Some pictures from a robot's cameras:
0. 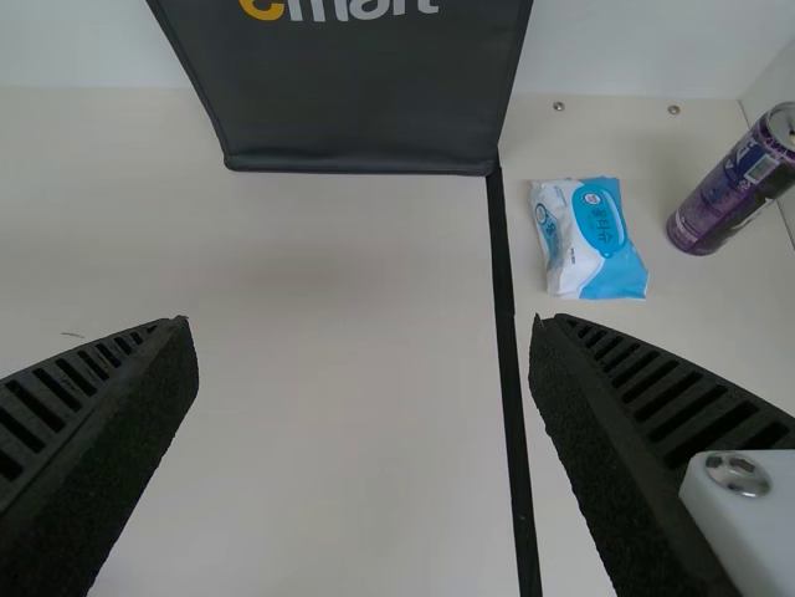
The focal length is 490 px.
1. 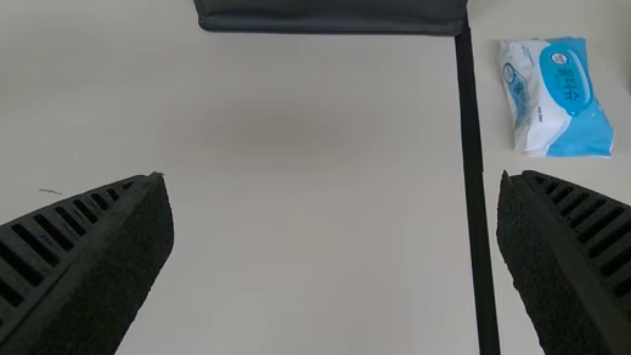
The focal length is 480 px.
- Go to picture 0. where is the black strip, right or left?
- Right
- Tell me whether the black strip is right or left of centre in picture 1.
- Right
